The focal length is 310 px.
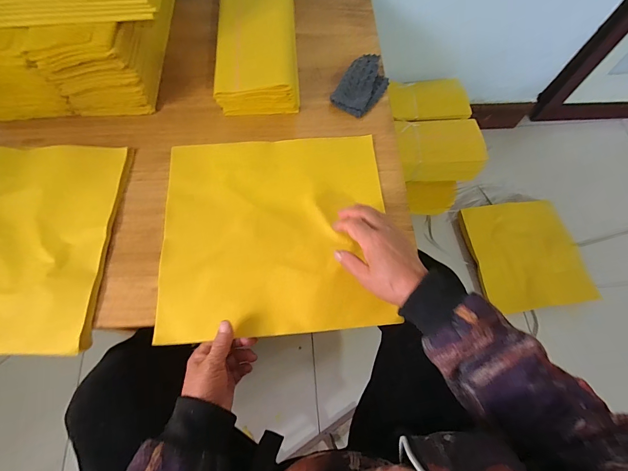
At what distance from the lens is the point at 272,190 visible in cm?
46.3

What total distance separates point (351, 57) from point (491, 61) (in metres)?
0.754

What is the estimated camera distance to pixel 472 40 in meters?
1.071

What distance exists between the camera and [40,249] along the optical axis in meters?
0.416

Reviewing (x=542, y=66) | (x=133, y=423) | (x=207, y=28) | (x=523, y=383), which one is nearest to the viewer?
(x=523, y=383)

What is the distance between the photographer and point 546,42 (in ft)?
2.895

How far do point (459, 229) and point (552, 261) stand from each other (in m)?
0.254

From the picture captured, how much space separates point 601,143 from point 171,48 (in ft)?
4.563

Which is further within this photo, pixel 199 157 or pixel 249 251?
pixel 199 157

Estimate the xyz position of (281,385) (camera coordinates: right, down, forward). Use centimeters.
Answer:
(-8.3, 37.6, 78.4)

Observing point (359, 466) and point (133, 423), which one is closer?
point (359, 466)

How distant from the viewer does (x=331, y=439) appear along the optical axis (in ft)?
2.310

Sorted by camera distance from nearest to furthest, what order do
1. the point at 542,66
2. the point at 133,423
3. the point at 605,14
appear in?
the point at 133,423, the point at 605,14, the point at 542,66

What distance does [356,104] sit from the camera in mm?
512

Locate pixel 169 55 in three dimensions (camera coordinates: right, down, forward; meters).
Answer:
(-0.263, -0.328, 0.567)

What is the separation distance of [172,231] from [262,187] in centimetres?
14.2

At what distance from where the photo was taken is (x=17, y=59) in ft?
1.365

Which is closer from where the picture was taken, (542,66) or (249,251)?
(249,251)

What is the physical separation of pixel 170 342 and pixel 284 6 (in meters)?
0.558

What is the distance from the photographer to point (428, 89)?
2.758ft

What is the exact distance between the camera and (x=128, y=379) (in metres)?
0.422

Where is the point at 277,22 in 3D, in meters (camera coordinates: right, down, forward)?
(-0.059, -0.342, 0.501)

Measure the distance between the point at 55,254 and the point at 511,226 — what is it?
3.394ft
